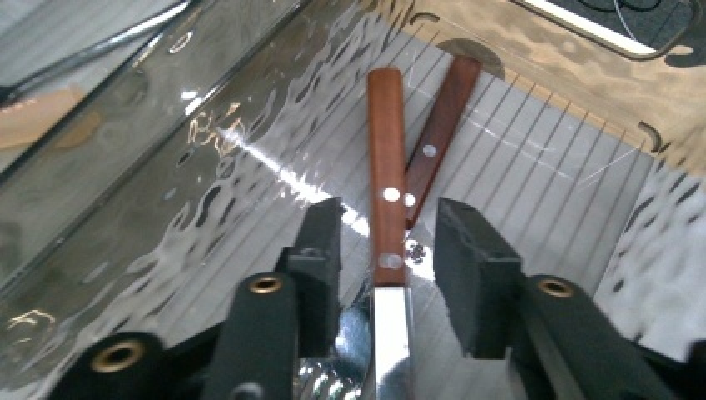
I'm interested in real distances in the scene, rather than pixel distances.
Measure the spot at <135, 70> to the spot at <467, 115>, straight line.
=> Somewhere around 148mm.
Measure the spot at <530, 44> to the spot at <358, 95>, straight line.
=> Somewhere around 92mm.
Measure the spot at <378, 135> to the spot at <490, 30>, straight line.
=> Somewhere around 94mm.
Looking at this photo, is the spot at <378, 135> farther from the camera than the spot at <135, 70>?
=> yes
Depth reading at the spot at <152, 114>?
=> About 114mm from the camera.
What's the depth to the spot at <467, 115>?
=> It's 187mm away.
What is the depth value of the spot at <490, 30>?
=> I'd estimate 191mm.
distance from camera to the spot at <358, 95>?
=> 188mm.
